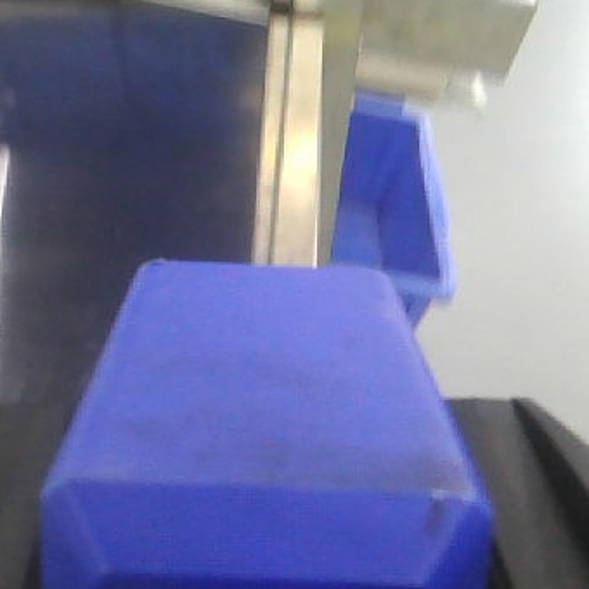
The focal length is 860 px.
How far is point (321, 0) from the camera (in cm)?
58.9
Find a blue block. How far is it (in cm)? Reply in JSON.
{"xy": [392, 215], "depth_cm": 137.1}
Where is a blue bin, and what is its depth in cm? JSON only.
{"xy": [265, 498], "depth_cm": 7.4}
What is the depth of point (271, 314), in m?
0.109
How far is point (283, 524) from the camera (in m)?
0.073
